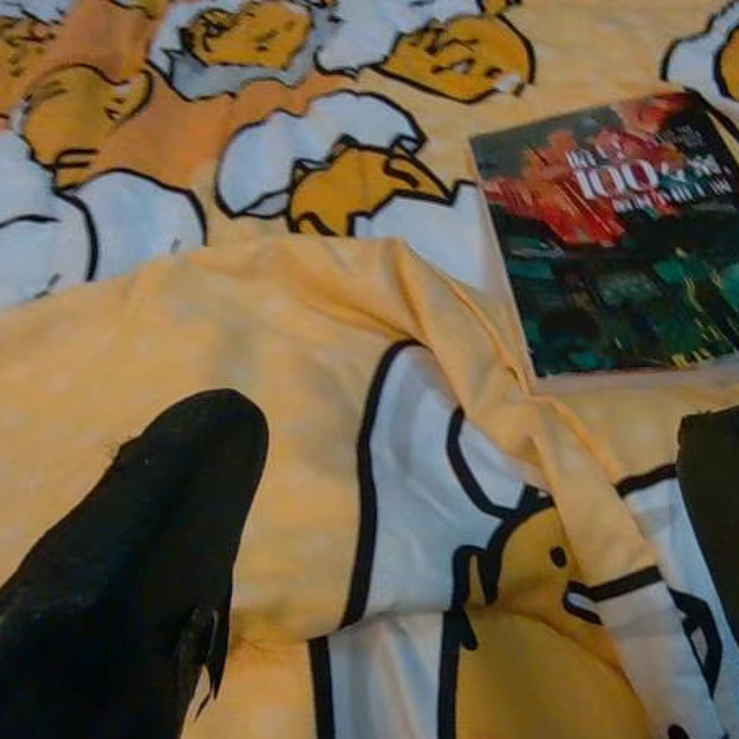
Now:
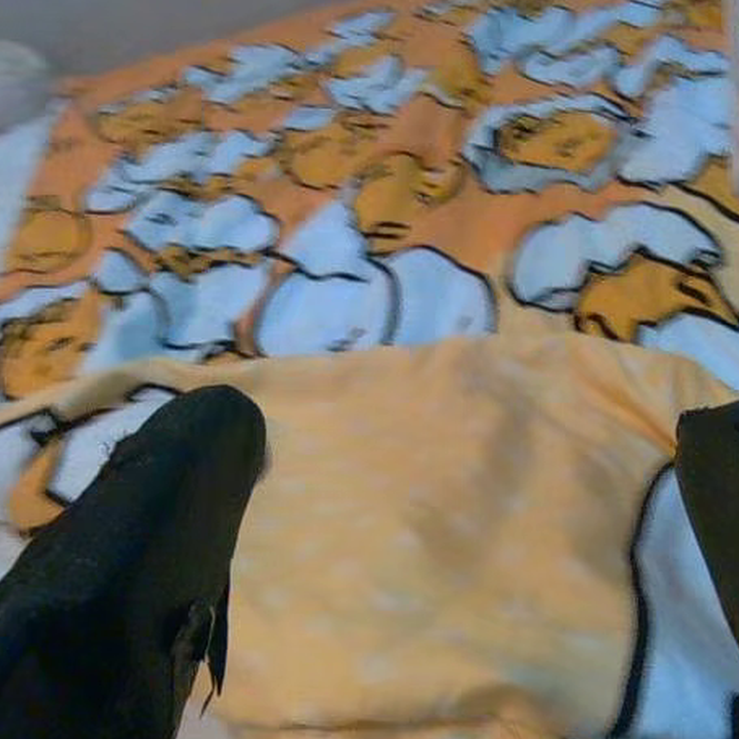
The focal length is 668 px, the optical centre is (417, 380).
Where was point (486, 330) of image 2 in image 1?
[196, 249]
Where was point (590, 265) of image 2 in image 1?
[298, 163]
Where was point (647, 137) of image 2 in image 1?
[341, 21]
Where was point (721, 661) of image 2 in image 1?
[448, 521]
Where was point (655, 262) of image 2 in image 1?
[361, 150]
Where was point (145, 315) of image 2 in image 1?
out of view
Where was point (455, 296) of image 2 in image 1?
[161, 220]
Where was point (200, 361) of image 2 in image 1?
out of view
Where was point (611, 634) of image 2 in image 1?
[342, 526]
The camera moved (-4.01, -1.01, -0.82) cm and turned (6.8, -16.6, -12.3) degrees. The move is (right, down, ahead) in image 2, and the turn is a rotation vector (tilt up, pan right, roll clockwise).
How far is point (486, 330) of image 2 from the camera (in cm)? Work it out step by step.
In image 1: (196, 249)
Lens distortion: small
Corrected for the turn = (196, 249) rotated by (-6.8, 16.6, 12.3) degrees = (420, 313)
Shift in x = 420 - 486 = -66 px
Pixels from centre = 420 - 417 = 3 px
Depth = (focal length * move right - pixels from centre * move ahead) / shift = (668 * (-4.01) - 3 * (-0.82)) / (-66) = (-2678.68 - (-2.46)) / (-66) = -2676.22 / (-66) = 40.5 cm
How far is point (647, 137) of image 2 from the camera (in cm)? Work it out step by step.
In image 1: (341, 21)
Lens distortion: small
Corrected for the turn = (341, 21) rotated by (-6.8, 16.6, 12.3) degrees = (602, 123)
Shift in x = 602 - 647 = -45 px
Pixels from centre = 602 - 417 = 185 px
Depth = (focal length * move right - pixels from centre * move ahead) / shift = (668 * (-4.01) - 185 * (-0.82)) / (-45) = (-2678.68 - (-151.7)) / (-45) = -2526.98 / (-45) = 56.2 cm
